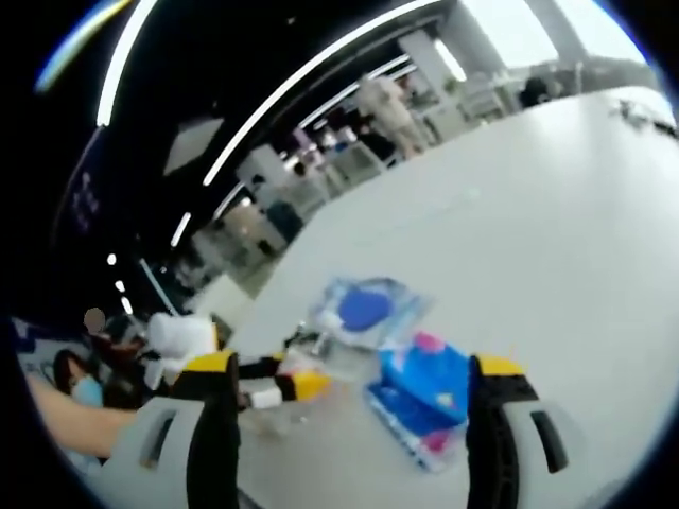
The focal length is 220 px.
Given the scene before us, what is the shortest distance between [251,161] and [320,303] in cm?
559.6

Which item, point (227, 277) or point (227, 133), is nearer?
point (227, 277)

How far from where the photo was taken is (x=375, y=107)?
83.86 inches

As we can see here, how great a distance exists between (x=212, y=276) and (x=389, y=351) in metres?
5.594

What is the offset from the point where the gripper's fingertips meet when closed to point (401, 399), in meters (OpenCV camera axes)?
(0.042, 0.092, 0.070)

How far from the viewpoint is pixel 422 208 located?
50.6 centimetres

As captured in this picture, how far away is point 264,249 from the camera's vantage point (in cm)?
482.6

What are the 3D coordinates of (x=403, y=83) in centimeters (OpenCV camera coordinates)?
(121.0, -399.9, 390.4)

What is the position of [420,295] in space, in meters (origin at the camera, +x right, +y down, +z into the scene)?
(0.099, 0.052, 0.305)

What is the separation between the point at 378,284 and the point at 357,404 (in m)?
0.202

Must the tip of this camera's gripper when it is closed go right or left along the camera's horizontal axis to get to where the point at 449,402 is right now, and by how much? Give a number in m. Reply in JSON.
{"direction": "right", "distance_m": 0.081}

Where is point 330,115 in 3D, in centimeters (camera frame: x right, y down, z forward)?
(-30.8, -218.5, 293.6)

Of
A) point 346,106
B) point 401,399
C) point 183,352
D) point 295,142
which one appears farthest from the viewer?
point 295,142

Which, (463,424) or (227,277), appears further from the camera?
(227,277)

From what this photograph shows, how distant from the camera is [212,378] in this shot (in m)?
0.071

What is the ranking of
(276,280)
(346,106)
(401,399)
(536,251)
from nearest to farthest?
(401,399), (536,251), (276,280), (346,106)

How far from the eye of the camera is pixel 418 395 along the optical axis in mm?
172

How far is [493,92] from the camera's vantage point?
6.131ft

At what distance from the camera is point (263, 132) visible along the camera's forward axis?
466.6 centimetres

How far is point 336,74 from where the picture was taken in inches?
155.90

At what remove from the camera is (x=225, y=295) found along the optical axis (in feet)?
6.177

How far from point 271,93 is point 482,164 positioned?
4.217 m

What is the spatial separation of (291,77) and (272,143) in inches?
89.20

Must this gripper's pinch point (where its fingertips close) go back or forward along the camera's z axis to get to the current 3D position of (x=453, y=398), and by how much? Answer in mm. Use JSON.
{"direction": "forward", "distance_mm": 38}

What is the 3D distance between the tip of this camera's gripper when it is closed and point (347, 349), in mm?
207

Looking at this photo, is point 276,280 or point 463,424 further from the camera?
point 276,280

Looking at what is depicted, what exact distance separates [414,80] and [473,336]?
562.4 cm
